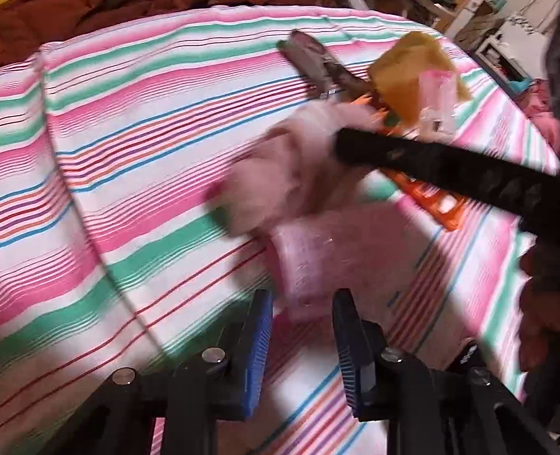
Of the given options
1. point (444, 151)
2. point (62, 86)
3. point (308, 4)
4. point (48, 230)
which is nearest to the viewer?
point (444, 151)

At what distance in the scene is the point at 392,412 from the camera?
6.3cm

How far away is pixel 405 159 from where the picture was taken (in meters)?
0.10

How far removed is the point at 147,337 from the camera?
0.12 m

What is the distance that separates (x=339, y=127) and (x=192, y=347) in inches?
5.04

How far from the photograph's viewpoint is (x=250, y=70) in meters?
0.23

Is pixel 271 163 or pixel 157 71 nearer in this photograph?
pixel 271 163

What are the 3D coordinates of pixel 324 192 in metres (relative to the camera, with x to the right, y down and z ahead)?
(0.023, -0.018, 0.149)

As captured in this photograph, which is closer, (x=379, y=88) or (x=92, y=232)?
(x=92, y=232)

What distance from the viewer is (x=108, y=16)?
16.39 inches

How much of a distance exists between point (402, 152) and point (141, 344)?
13.6cm

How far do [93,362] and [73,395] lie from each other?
0.02 m

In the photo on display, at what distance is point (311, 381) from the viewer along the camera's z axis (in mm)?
126

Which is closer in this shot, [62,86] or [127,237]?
[127,237]

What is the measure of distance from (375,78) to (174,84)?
0.16 metres

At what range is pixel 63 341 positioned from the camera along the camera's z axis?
102 millimetres

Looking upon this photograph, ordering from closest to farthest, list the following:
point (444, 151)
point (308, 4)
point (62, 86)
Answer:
point (444, 151) → point (62, 86) → point (308, 4)

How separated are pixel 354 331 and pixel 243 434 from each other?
71 mm

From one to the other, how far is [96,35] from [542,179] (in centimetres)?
32.9

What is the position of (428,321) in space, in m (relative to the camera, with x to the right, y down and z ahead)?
(0.090, 0.058, 0.160)

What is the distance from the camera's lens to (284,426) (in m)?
0.11

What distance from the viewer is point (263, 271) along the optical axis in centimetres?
14.6

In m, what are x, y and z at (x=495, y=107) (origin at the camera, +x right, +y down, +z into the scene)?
(0.408, -0.228, 0.425)
